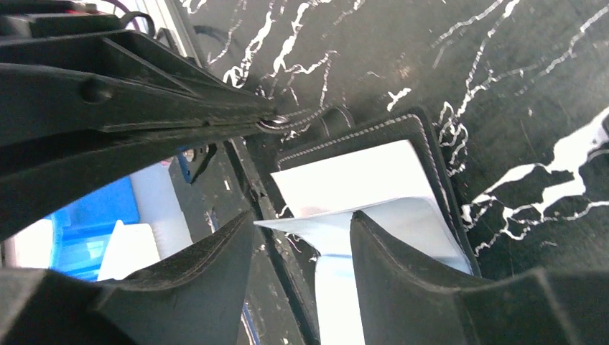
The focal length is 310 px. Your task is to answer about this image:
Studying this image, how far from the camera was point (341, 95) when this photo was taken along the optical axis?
0.196m

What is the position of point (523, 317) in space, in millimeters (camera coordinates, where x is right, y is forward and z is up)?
(26, 37, -17)

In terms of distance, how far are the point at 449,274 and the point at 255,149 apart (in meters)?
0.214

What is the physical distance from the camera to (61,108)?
3.79 inches

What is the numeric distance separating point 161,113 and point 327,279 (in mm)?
138

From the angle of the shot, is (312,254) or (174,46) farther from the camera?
(174,46)

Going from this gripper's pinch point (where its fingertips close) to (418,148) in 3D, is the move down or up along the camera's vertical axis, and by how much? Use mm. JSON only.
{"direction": "up", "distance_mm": 31}

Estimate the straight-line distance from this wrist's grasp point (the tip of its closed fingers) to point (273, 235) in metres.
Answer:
0.133

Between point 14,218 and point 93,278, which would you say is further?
point 93,278

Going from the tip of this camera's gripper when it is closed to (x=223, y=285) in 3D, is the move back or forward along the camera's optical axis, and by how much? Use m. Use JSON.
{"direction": "back", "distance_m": 0.055}

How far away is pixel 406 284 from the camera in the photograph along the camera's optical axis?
0.225 feet

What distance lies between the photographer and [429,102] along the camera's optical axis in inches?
6.16

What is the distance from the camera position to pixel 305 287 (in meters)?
0.243

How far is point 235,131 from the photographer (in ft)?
0.478

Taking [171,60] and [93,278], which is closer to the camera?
[171,60]

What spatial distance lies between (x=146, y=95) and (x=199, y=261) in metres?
0.068

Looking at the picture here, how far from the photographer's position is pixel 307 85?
0.217 metres

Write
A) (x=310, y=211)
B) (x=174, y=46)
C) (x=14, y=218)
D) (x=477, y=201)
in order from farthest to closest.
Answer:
(x=174, y=46), (x=310, y=211), (x=477, y=201), (x=14, y=218)

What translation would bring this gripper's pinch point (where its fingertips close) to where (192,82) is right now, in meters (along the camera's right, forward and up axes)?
(-0.053, 0.001, 0.064)

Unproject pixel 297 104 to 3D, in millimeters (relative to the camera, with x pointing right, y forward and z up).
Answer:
(-5, 225, 51)

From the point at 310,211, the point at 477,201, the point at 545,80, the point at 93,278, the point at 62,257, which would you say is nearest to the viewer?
the point at 545,80

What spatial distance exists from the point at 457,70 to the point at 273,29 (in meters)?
0.150

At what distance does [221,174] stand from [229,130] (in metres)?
0.180

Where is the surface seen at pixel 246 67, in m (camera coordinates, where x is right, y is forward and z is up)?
(-0.050, 0.269, 0.093)

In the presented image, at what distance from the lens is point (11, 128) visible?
8.7cm

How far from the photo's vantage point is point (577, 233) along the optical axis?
0.118 metres

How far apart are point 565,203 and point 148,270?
148mm
